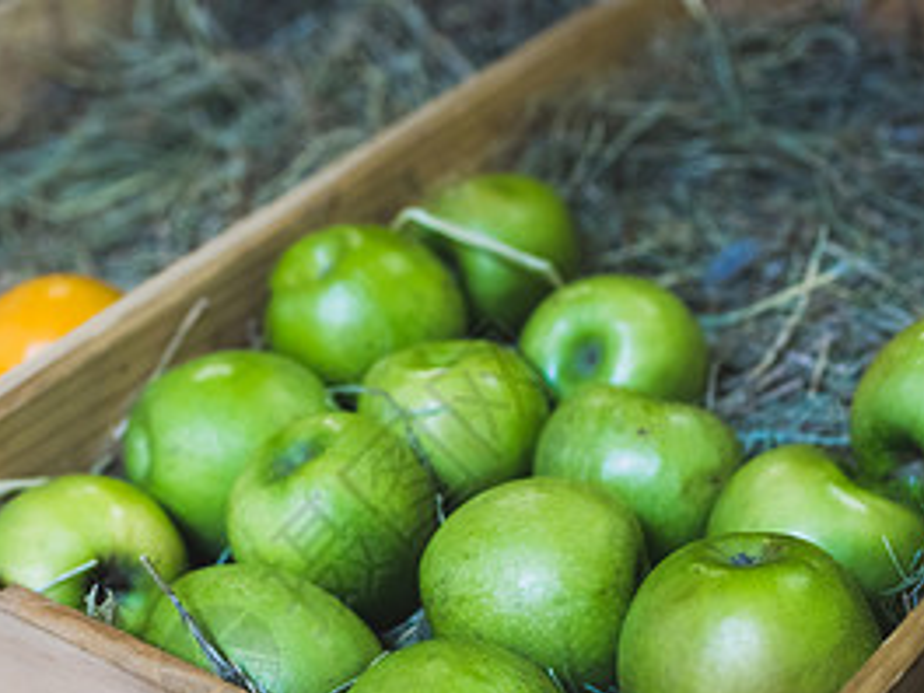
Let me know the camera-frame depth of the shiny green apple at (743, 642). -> Roughly 750 mm.
